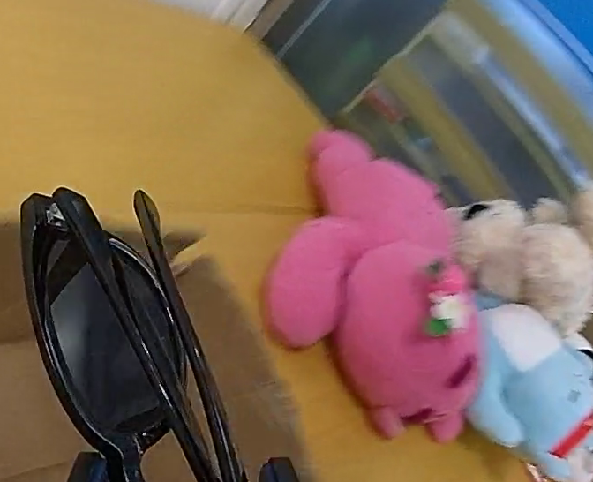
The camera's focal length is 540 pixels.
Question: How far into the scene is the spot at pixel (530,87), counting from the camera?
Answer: 66.8 cm

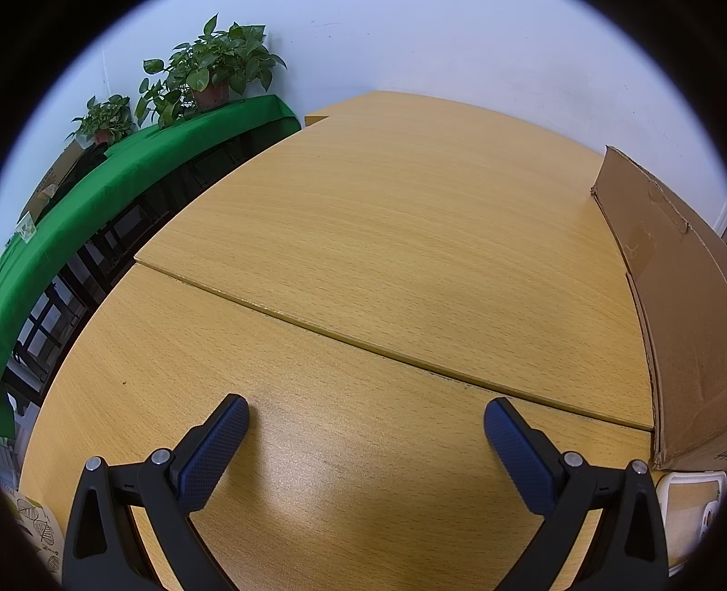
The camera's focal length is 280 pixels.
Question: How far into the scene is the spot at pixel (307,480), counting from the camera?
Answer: 9.1 cm

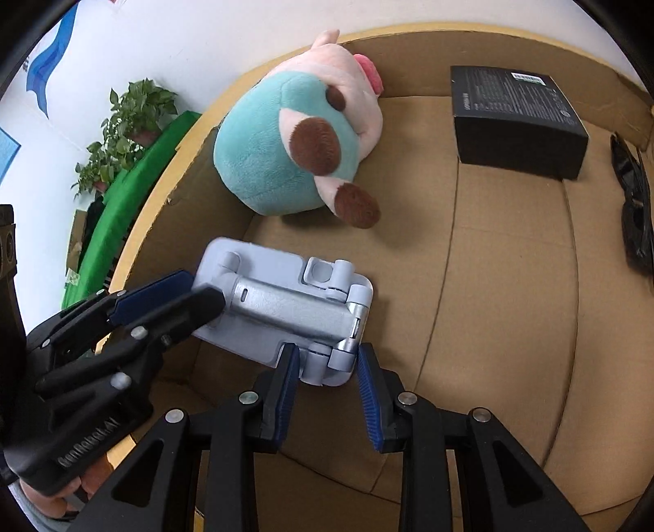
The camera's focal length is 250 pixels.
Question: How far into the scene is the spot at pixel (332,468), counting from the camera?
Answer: 11.4 cm

